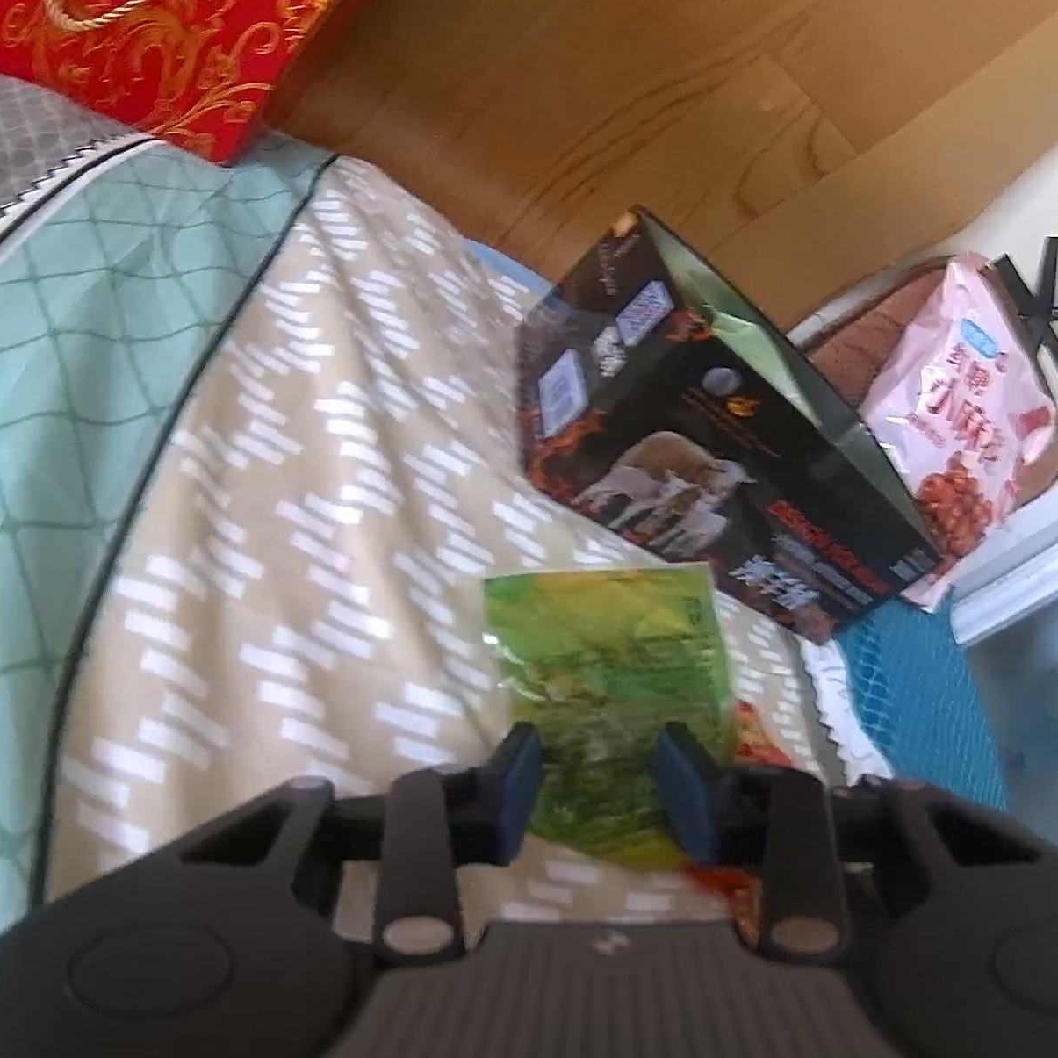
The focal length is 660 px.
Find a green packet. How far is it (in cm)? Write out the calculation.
Position in the image: (601, 656)
Opposite edges: (604, 572), (619, 862)
Size in pixels = √((619 − 604)² + (862 − 572)²) = 290 px
Real size ≈ 8.0 cm
Distance from the camera = focal length × real size / size in pixels = 660 × 8.0 / 290 = 18.2 cm
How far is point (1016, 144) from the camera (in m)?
0.292
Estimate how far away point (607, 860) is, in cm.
16.5
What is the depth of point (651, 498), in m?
0.239
